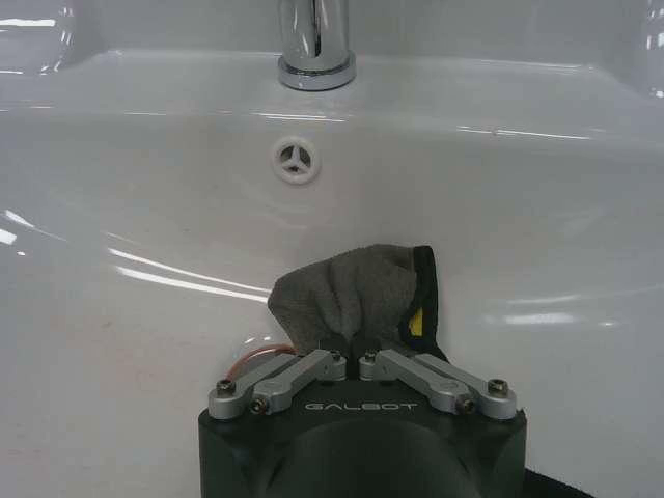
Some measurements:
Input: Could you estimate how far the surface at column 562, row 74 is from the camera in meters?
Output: 0.240 m
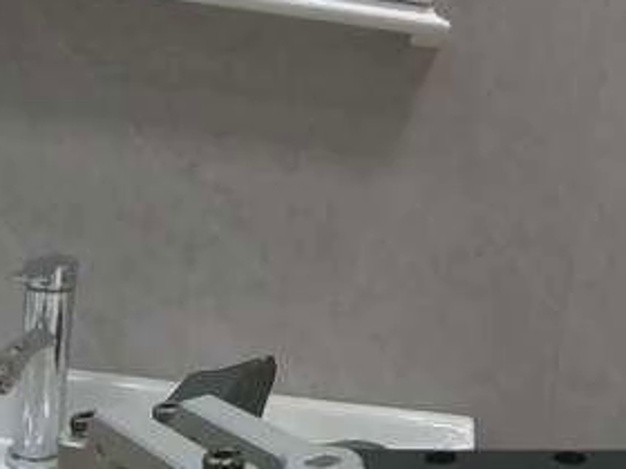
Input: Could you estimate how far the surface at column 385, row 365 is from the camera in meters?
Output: 0.869 m
